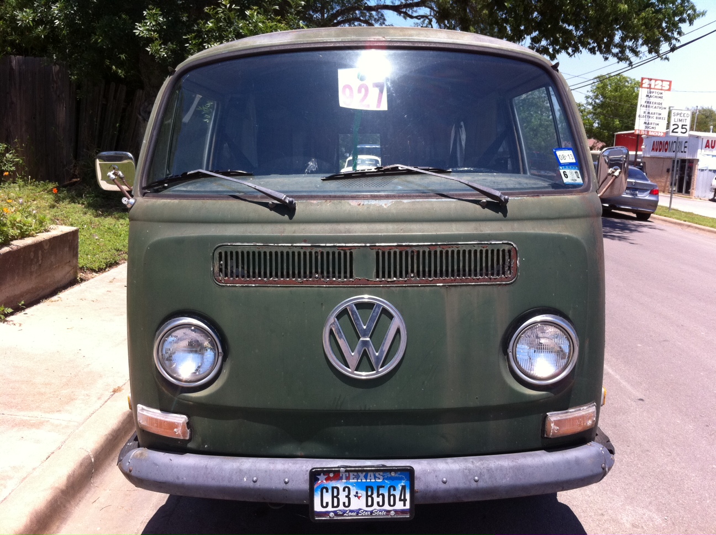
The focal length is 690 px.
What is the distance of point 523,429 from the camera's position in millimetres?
2684

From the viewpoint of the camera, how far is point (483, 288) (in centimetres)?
258

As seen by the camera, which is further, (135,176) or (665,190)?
(665,190)

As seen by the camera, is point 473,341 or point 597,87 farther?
point 597,87

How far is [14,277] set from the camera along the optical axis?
20.4 feet

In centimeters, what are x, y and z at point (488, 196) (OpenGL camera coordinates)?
(51, 28, -268)

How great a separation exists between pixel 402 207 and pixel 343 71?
34.1 inches

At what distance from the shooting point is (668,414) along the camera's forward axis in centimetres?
481

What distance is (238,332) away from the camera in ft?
8.48

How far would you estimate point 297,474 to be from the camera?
8.32ft

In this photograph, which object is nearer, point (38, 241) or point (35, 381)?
point (35, 381)

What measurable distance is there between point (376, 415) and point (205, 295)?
2.61 feet

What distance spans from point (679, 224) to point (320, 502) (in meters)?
18.9

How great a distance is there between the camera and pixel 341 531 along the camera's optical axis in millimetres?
3234

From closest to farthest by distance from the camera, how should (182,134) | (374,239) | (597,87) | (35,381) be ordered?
(374,239)
(182,134)
(35,381)
(597,87)

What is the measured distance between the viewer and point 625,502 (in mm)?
3572

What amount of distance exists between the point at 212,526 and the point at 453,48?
99.9 inches

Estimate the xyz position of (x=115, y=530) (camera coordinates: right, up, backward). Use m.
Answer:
(-1.17, -1.27, -3.32)

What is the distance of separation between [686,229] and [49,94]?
51.4ft

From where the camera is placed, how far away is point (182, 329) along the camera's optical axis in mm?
2598

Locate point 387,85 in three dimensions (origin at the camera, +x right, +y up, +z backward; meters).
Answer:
(0.13, 0.83, -3.13)

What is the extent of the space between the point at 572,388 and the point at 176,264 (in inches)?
63.3

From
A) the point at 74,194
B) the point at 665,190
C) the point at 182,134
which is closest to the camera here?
the point at 182,134
